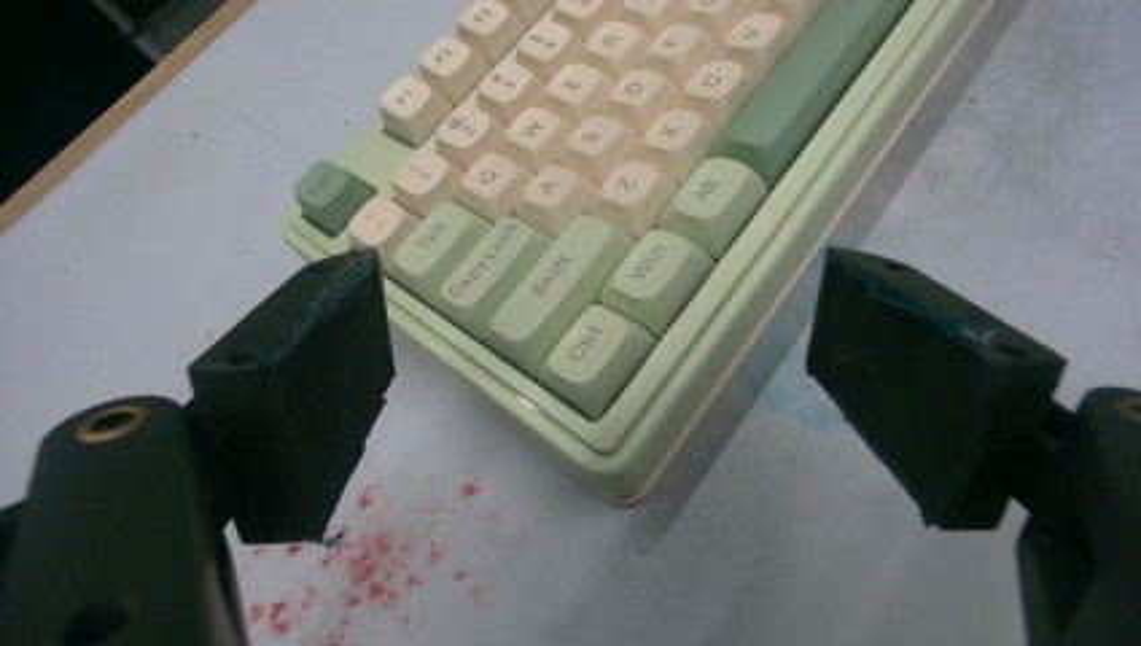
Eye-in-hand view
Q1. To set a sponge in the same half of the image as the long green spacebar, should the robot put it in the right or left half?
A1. right

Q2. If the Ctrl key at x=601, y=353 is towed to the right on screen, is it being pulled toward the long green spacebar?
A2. yes

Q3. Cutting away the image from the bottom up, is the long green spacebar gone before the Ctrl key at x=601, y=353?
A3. no

